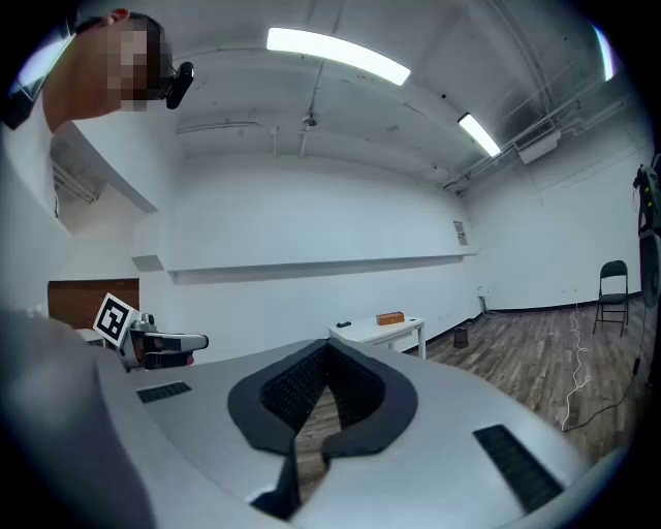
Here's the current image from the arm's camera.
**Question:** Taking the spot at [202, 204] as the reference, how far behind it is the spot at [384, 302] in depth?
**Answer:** 0.59 m

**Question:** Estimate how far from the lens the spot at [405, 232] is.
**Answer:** 2.25 m

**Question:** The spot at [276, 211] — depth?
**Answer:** 1.74 m

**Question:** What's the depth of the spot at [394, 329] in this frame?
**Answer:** 1.21 m

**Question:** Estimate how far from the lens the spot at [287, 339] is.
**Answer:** 1.64 m

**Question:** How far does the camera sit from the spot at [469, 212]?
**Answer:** 3.03 m

